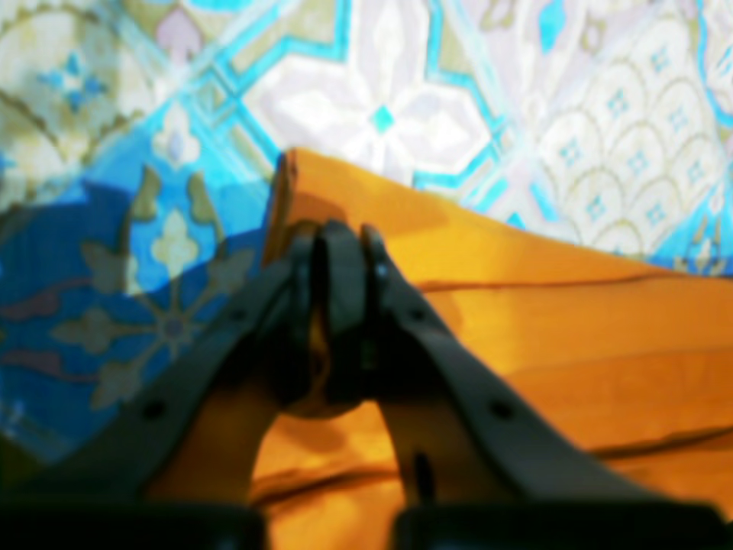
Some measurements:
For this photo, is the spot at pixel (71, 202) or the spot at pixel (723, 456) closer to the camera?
the spot at pixel (71, 202)
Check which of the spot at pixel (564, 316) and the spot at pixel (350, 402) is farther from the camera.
the spot at pixel (564, 316)
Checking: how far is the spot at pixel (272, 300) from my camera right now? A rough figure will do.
9cm
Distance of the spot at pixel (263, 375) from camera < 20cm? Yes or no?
yes
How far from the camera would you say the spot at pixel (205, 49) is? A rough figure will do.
11cm
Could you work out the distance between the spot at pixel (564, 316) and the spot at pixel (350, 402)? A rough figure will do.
11cm
